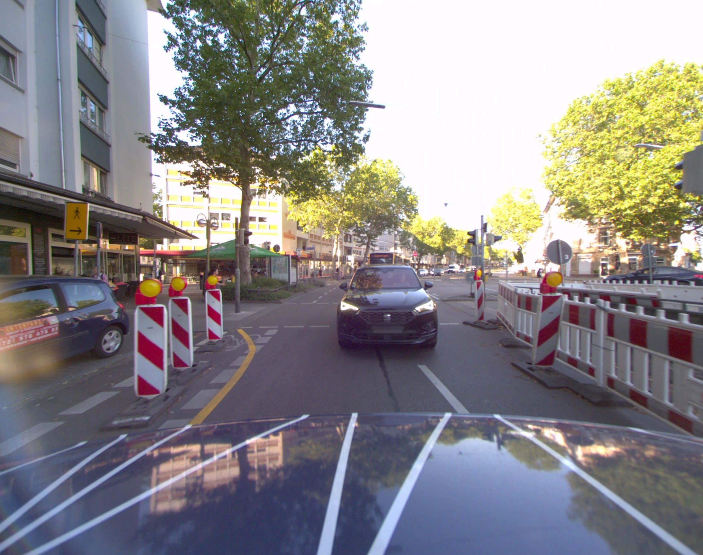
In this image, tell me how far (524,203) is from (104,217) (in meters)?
58.9

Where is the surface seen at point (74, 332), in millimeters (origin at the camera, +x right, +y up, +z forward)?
(-4334, -857, 4384)

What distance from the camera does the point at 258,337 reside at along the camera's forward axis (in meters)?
7.00

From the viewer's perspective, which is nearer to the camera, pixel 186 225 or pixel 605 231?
pixel 186 225

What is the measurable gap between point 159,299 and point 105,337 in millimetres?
11616

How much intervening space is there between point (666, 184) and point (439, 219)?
57298 millimetres

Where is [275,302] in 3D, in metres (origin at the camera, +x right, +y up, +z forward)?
(-3.44, -1.11, 12.47)

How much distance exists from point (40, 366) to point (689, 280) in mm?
26329

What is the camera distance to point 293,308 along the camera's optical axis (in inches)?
457

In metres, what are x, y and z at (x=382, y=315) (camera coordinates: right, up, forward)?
(0.51, -0.64, 4.65)

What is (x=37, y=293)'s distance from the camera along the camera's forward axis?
407 centimetres

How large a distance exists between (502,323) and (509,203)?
60444mm

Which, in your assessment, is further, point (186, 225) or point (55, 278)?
point (186, 225)

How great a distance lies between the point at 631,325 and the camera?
9.00ft

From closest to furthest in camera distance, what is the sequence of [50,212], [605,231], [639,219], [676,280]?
[50,212], [676,280], [639,219], [605,231]

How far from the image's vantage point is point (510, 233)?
57.2 m

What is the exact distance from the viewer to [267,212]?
33.8m

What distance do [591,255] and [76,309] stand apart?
54725 millimetres

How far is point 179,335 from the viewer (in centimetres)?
407

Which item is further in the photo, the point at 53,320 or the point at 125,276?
the point at 125,276

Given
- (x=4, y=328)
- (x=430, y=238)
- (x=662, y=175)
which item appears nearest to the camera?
(x=4, y=328)

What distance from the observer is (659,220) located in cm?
3301

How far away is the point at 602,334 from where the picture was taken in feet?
9.95
